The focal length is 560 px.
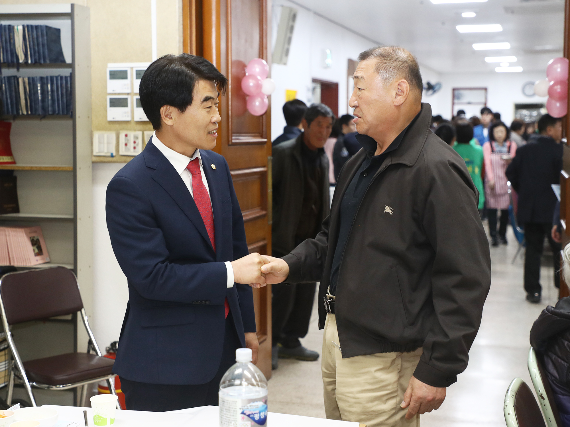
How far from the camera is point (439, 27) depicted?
34.3ft

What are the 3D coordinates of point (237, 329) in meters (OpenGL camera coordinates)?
(-0.16, -0.40, -1.93)

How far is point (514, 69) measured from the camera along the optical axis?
18.0 metres

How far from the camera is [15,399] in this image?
125 inches

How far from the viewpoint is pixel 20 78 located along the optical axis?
10.5 feet

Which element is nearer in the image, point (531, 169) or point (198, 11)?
point (198, 11)

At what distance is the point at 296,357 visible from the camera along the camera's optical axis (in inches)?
167

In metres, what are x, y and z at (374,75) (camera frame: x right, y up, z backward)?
(0.28, 0.43, -1.74)

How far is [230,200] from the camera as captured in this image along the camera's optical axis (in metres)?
2.05

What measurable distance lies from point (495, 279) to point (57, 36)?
18.0ft

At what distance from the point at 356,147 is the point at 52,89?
13.5 ft

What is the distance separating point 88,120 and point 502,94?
1876 centimetres

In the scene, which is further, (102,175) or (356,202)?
(102,175)

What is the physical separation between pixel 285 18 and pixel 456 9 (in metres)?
3.11

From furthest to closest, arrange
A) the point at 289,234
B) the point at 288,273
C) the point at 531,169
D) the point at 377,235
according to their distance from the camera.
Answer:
the point at 531,169 > the point at 289,234 > the point at 288,273 > the point at 377,235

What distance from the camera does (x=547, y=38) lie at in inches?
462

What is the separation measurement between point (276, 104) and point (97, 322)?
4.65m

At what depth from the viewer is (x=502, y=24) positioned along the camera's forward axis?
397 inches

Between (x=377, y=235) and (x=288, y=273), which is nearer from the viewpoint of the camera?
(x=377, y=235)

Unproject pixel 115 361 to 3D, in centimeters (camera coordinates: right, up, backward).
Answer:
(-55, -48, -183)

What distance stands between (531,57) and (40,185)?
574 inches

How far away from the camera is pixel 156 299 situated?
5.67ft

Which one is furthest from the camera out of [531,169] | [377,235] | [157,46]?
[531,169]
